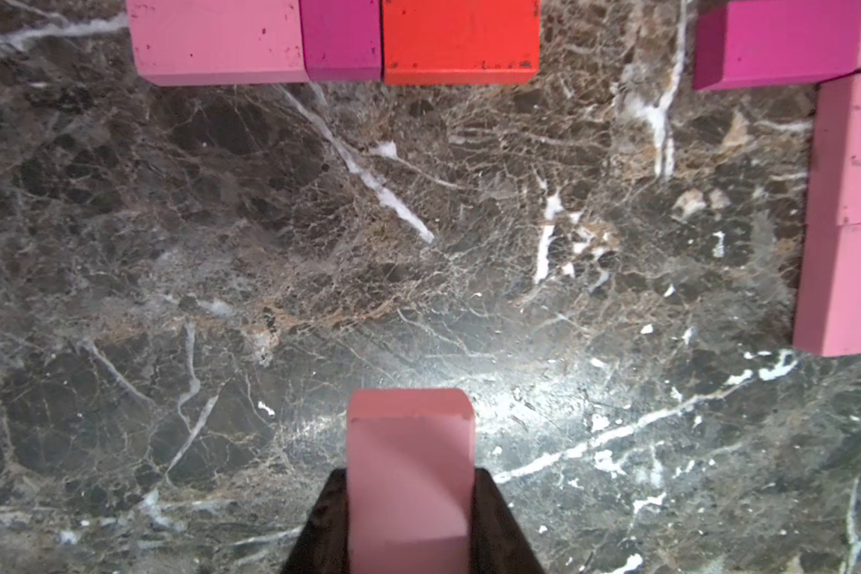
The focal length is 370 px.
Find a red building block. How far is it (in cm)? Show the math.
Location: (461, 31)
Endpoints: (383, 33), (540, 33)
Size in the image = 540 - 383 = 157 px
True size ~ 6.1 cm
Depth = focal length * true size / size in the image = 370 * 6.1 / 157 = 14.4 cm
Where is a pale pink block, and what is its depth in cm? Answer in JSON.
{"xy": [843, 282], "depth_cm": 17.1}
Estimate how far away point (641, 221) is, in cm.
17.3
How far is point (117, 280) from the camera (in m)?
0.159
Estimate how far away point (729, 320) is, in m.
0.187
